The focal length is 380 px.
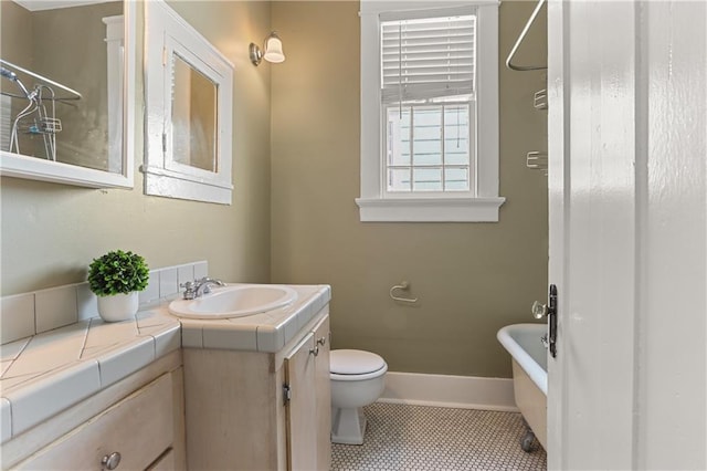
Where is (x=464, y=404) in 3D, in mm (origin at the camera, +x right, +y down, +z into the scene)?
(714, 1084, 2420)

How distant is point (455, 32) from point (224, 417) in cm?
249

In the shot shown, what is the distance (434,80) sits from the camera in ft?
8.11

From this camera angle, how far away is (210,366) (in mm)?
1039

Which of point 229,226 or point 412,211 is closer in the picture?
point 229,226

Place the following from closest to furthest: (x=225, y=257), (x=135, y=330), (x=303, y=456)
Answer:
(x=135, y=330) → (x=303, y=456) → (x=225, y=257)

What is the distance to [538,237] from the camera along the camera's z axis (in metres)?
2.34

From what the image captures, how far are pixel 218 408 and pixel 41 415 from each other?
0.47 meters

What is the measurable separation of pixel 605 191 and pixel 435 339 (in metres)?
1.98

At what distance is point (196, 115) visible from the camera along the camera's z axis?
1728 mm

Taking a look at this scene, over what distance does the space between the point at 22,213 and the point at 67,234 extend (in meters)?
0.14

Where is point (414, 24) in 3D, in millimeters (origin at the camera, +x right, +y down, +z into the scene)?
(403, -1385, 2475)

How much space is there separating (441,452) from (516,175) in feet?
5.43

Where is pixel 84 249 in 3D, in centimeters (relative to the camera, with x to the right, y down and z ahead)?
(-82, 4, 115)

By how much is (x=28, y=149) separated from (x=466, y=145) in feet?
7.23

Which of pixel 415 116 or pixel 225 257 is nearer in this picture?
pixel 225 257

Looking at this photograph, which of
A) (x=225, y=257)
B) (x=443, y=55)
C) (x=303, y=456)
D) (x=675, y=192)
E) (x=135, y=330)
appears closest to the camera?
(x=675, y=192)

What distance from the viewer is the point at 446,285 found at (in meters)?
2.45

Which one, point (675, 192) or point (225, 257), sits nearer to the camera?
point (675, 192)

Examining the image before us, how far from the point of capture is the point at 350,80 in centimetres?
252

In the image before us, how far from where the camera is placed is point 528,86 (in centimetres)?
233

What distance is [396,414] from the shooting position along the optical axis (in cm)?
233

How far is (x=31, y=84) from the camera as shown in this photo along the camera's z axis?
0.97 meters
